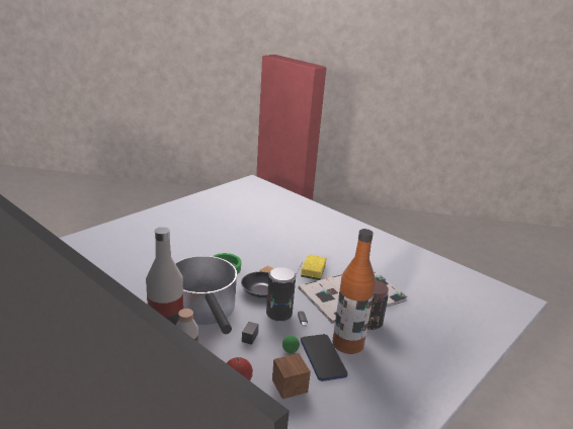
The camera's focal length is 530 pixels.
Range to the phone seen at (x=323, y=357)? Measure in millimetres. Somewhere near 1184mm.
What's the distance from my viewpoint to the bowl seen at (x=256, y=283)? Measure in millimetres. Somewhere near 1437mm.
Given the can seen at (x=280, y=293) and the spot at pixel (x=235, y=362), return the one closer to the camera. Pretty sure it's the spot at pixel (x=235, y=362).
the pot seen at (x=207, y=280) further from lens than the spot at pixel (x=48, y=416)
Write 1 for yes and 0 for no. 1
